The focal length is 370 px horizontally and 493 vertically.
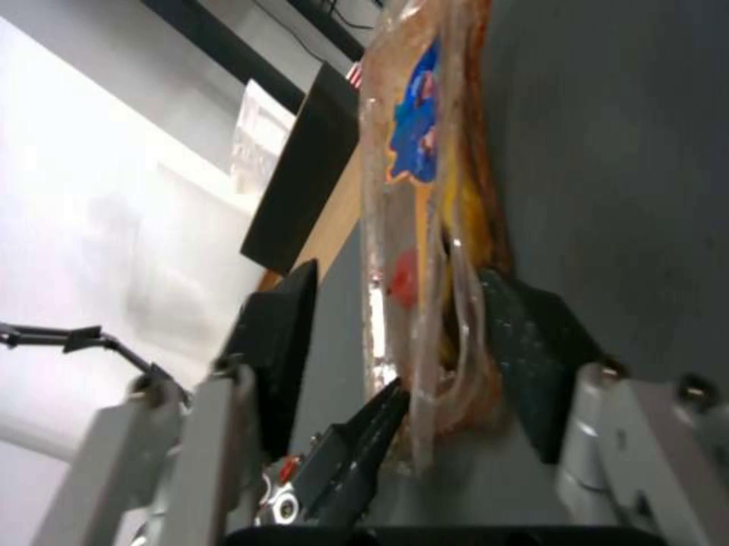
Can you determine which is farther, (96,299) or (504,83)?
(96,299)

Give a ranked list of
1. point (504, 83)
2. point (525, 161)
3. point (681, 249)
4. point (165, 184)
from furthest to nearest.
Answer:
point (165, 184), point (504, 83), point (525, 161), point (681, 249)

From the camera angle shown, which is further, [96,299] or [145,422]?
[96,299]

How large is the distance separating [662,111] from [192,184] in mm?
599

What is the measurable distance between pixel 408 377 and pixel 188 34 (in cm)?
65.6

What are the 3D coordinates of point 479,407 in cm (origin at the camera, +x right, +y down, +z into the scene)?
(4.5, 4.1, 14.8)

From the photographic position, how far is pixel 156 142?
59.6 cm

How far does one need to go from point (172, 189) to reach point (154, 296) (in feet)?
0.89

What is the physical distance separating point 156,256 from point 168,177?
196 millimetres

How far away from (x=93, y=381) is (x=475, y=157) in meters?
1.05

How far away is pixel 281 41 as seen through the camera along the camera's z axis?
88.9 centimetres

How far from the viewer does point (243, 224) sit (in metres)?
0.63

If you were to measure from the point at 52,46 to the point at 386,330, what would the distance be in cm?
64.7

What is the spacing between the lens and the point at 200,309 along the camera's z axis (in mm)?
785

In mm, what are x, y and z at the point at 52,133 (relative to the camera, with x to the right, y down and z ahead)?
(-505, -168, 588)

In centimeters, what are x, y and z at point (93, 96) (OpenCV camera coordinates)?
(-41.9, -20.3, 56.0)

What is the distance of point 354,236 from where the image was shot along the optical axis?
36.7cm

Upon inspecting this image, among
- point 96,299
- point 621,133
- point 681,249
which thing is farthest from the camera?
point 96,299

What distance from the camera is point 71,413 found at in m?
0.95

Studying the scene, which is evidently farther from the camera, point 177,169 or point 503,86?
point 177,169

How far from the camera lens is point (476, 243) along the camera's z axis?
0.15 meters

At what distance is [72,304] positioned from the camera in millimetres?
774

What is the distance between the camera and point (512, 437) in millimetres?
134
